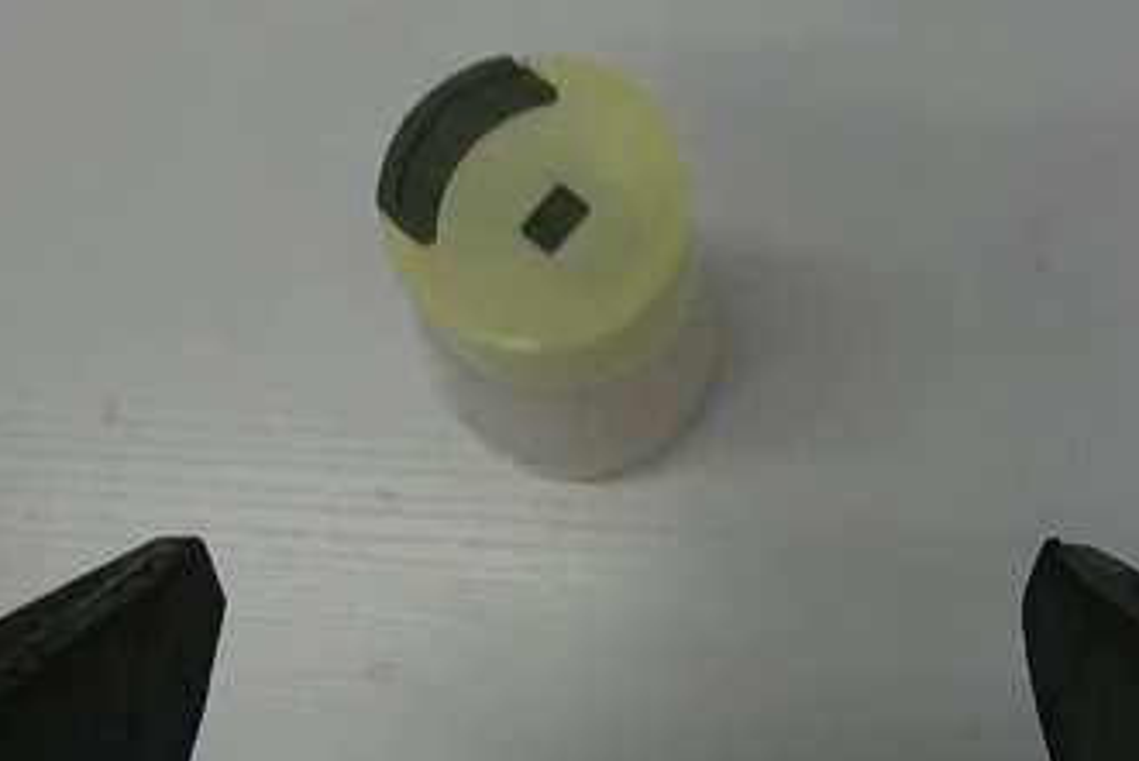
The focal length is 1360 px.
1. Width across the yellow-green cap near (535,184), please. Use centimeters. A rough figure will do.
4 centimetres
